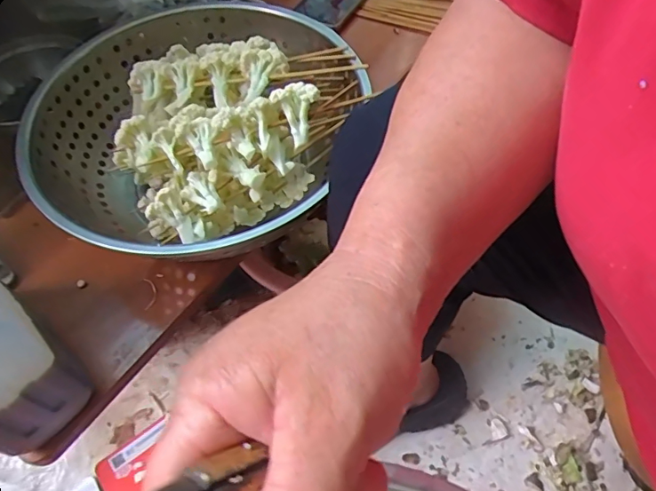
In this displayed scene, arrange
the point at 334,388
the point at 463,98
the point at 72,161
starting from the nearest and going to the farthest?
the point at 334,388 < the point at 463,98 < the point at 72,161

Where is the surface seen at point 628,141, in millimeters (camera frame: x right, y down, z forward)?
(112, -39, 185)

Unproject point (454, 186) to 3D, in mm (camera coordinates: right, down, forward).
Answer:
(52, -24, 205)

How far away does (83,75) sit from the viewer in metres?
0.537

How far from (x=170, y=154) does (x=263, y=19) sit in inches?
9.29

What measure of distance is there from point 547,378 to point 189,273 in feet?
1.617

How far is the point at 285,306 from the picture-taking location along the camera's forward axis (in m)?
0.170

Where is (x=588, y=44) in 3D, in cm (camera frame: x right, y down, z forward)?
(10.3, -8.0, 19.7)

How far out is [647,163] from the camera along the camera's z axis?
180 mm

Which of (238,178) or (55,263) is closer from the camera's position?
(238,178)

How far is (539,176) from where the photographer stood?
0.246m

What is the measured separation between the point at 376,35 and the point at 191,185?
37.8 centimetres

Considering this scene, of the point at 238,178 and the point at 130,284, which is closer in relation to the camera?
the point at 238,178

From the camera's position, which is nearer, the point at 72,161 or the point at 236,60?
the point at 236,60

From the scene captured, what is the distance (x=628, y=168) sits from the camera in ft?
0.615

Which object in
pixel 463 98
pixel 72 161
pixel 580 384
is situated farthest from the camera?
pixel 580 384

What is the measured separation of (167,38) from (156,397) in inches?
18.63

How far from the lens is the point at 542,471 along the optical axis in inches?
24.16

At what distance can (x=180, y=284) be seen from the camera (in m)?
0.513

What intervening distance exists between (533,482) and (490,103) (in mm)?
548

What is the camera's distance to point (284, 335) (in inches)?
6.28

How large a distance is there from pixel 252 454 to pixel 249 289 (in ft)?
2.097

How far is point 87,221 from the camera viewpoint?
1.581 ft
